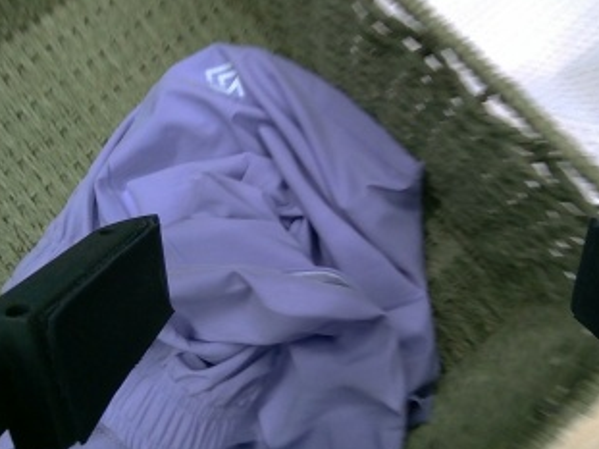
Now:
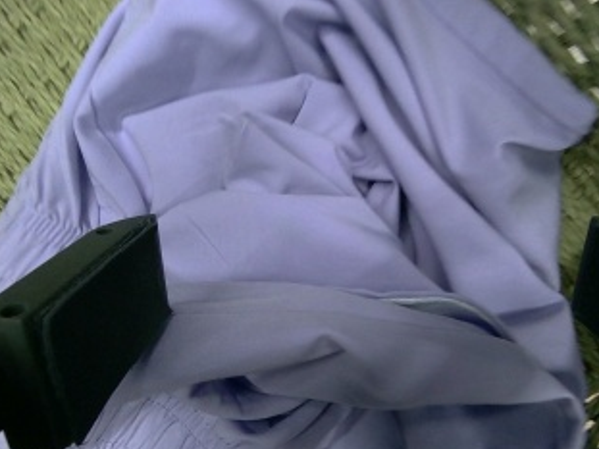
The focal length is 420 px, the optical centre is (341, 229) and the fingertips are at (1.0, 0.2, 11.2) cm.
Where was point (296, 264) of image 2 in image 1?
[231, 259]
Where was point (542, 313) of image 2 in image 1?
[405, 299]
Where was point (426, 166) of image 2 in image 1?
[323, 204]
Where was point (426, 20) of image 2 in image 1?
[323, 118]
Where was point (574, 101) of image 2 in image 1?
[407, 159]
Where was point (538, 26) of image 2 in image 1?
[384, 118]
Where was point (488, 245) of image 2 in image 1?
[365, 253]
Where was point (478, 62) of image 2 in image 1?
[353, 140]
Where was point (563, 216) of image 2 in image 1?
[428, 241]
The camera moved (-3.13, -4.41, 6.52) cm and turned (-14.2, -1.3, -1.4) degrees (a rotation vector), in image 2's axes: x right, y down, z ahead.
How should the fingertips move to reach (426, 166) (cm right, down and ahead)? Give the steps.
Match in image 1: (323, 204)
Lens distortion: small
With the camera's turn undone = (323, 204) rotated by (14.2, 1.3, 1.4) degrees = (334, 95)
Parallax in x = 334 - 426 = -92 px
Pixels from centre = 334 - 341 = -7 px
Depth = (focal length · move right - pixels from centre · move ahead) / parallax = (420 · (-3.13) - (-7) · 6.52) / (-92) = (-1314.6 - (-45.64)) / (-92) = -1268.96 / (-92) = 13.8 cm
Right of the camera = (x - centre x) · depth / focal length = (426 - 341) · 13.8 / 420 = 2.8 cm
Down from the camera = (y - centre y) · depth / focal length = (166 - 229) · 13.8 / 420 = -2.1 cm
From the fingertips = (right, down, depth) - fingertips = (2.8, -2.1, 13.8) - (1.0, 0.2, 11.2) = (1.8, -2.3, 2.6) cm
Would closing now pinch that exact spot? no
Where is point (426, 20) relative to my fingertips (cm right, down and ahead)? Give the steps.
Match in image 1: (323, 118)
Lens distortion: small
With the camera's turn undone = (323, 118) rotated by (14.2, 1.3, 1.4) degrees = (336, -4)
Parallax in x = 336 - 426 = -90 px
Pixels from centre = 336 - 341 = -5 px
Depth = (focal length · move right - pixels from centre · move ahead) / parallax = (420 · (-3.13) - (-5) · 6.52) / (-90) = (-1314.6 - (-32.6)) / (-90) = -1282 / (-90) = 14.2 cm
Right of the camera = (x - centre x) · depth / focal length = (426 - 341) · 14.2 / 420 = 2.9 cm
Down from the camera = (y - centre y) · depth / focal length = (20 - 229) · 14.2 / 420 = -7.1 cm
From the fingertips = (right, down, depth) - fingertips = (2.9, -7.1, 14.2) - (1.0, 0.2, 11.2) = (1.9, -7.3, 3.0) cm
Would closing now pinch that exact spot? no
